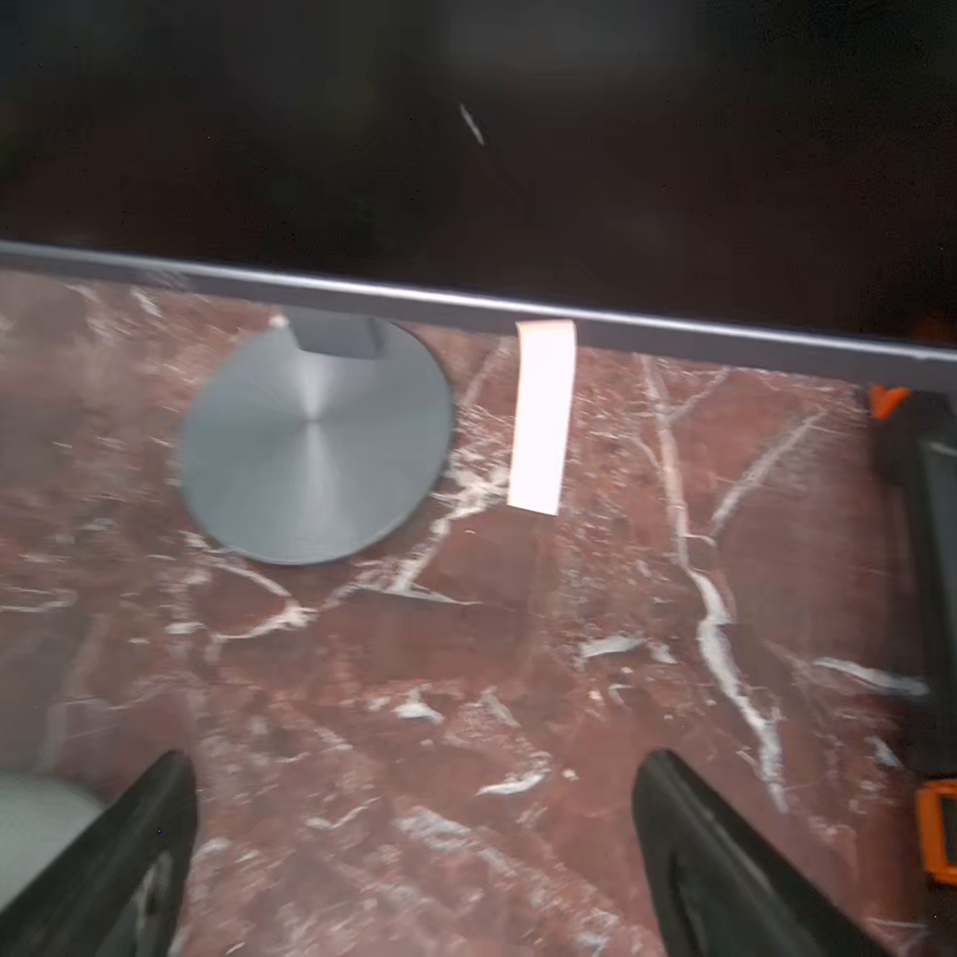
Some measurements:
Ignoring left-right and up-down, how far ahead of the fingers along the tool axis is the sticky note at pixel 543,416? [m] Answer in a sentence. Depth-wise, along the approach, the sticky note at pixel 543,416 lies in front of the fingers by 0.127 m.
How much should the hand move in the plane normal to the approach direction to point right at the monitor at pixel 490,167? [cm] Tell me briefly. Go 1.9 cm to the right and 9.1 cm up.
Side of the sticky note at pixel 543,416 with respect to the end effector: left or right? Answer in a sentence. Relative to the gripper, the sticky note at pixel 543,416 is on the right.
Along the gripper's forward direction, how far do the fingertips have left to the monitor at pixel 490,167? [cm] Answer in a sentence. The along-axis distance from the fingertips to the monitor at pixel 490,167 works out to 10.1 cm.
